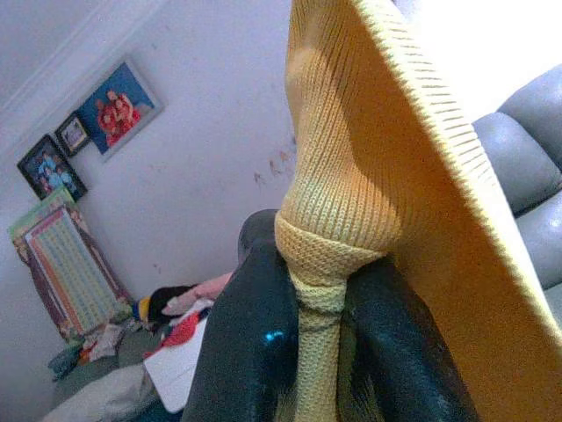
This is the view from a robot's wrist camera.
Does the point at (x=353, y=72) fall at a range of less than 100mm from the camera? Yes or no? yes
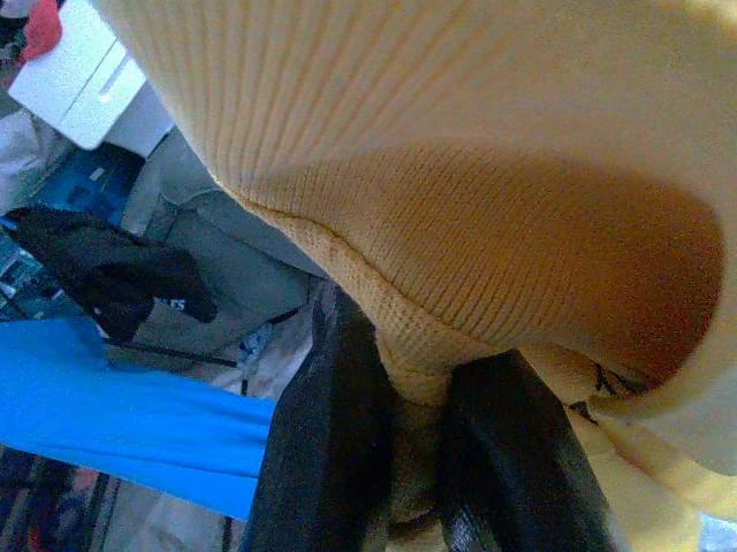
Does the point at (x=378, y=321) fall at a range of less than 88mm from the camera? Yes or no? yes
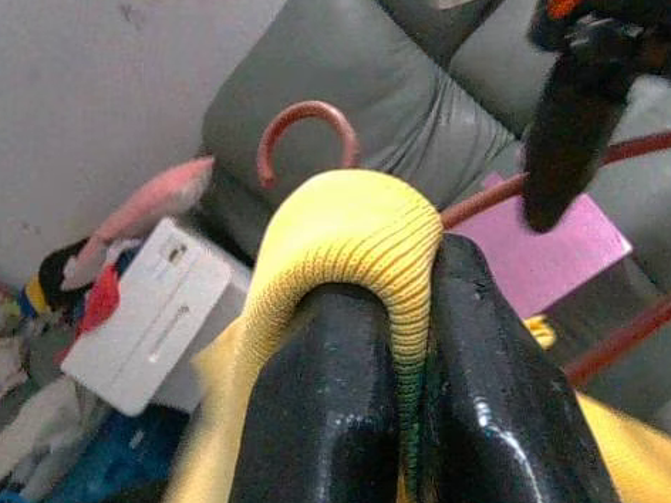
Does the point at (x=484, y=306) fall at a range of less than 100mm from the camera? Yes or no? yes
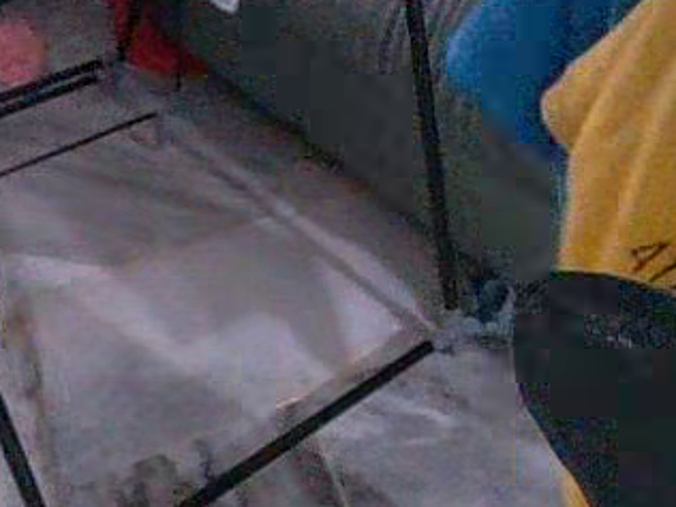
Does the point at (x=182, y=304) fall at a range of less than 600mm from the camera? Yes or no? no
